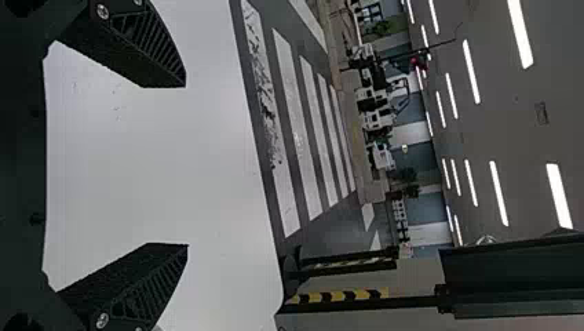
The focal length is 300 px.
The depth of the spot at pixel (495, 189) is five hundred ninety-two centimetres.
Between the spot at pixel (389, 29) and the spot at pixel (305, 239), the one that comes first in depth is the spot at pixel (305, 239).
The extra depth of the spot at pixel (489, 122) over the spot at pixel (521, 258) is four hundred three centimetres.
The depth gap between the spot at pixel (513, 37) and the farther spot at pixel (492, 97) is one hundred nineteen centimetres.
